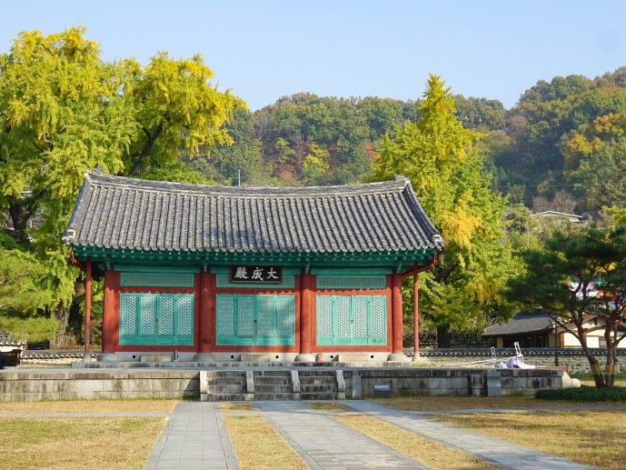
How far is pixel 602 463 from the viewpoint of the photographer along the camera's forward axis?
34.3 feet

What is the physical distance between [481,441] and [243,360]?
605 inches

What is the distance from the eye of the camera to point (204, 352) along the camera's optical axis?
27.0m

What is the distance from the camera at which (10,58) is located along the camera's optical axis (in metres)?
35.0

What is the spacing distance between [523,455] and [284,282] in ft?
55.9

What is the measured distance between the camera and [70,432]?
45.8ft

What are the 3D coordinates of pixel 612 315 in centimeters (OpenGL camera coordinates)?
(801, -216, -2144)

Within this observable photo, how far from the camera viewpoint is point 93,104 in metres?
35.0

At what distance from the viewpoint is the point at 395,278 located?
28.2m

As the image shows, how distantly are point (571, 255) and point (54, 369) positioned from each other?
14261 millimetres

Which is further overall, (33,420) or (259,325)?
(259,325)

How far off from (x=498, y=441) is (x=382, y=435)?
193cm

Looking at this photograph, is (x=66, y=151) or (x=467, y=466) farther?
(x=66, y=151)

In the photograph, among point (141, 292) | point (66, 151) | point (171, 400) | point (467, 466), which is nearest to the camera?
point (467, 466)

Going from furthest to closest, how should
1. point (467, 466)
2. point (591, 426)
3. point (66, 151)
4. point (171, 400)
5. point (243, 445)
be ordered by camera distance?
point (66, 151), point (171, 400), point (591, 426), point (243, 445), point (467, 466)

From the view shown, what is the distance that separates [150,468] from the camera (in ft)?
33.0

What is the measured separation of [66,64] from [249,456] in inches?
1081

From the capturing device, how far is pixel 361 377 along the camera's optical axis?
72.2 ft

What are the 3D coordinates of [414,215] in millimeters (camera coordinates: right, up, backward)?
(3753, 737, -29716)

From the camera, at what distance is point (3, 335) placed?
32398 mm

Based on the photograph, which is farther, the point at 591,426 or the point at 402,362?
the point at 402,362

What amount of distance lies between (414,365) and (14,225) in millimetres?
19367

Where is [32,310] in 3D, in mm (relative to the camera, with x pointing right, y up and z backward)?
(-10848, -2915, -31534)
